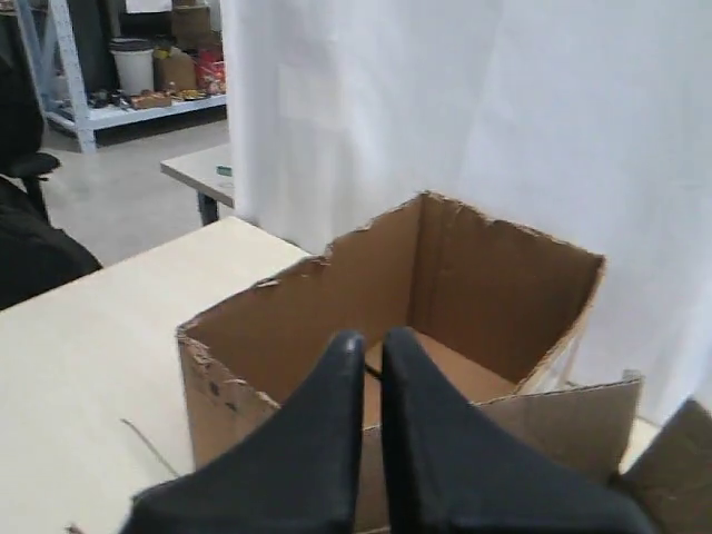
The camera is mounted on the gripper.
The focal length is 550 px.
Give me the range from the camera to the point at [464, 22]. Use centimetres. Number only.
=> 56.6
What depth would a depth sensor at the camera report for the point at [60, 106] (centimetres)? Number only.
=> 355.8
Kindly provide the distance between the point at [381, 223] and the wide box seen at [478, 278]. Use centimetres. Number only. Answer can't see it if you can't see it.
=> 13.4
